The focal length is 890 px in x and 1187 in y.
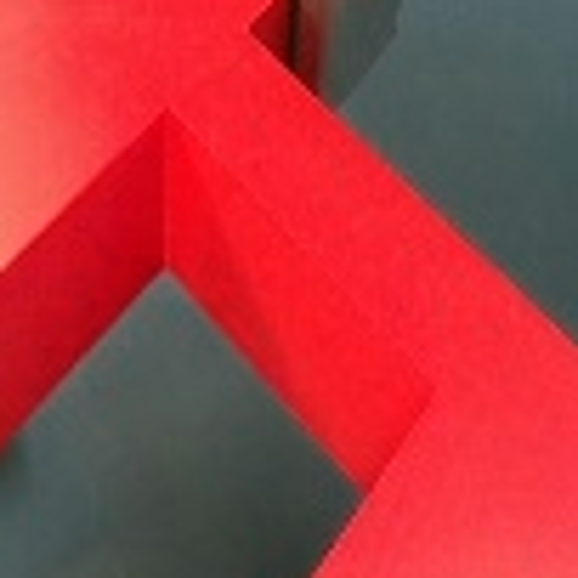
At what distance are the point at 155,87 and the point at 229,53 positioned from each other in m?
0.01

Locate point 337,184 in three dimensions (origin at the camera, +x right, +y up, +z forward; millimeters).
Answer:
(6, 11, 118)

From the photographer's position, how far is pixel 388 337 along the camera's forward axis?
11.0 cm

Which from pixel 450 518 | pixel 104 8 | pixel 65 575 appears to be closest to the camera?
pixel 450 518

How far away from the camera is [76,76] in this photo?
119 mm

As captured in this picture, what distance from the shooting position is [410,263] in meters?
0.11

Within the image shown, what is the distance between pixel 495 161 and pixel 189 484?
0.379ft

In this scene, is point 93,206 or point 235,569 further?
point 235,569

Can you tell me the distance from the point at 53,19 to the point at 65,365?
3.8 cm

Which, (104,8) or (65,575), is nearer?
(104,8)

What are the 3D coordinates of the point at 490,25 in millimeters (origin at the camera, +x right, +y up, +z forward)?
(64, 64, 287)

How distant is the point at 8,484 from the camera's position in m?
0.21

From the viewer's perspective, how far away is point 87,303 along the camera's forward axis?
4.99 inches

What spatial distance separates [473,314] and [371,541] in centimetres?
2.6

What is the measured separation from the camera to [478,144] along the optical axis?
26.6cm

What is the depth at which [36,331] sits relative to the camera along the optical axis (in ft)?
0.39

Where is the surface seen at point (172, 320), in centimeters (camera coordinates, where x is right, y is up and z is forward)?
(-3.1, -0.6, 23.5)

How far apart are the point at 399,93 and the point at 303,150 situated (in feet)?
0.52

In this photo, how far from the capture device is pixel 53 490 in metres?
0.21

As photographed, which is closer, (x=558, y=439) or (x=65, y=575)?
(x=558, y=439)

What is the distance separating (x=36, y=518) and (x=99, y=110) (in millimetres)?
116

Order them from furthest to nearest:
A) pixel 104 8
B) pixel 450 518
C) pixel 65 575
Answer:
pixel 65 575 > pixel 104 8 > pixel 450 518

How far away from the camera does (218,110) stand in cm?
12.0
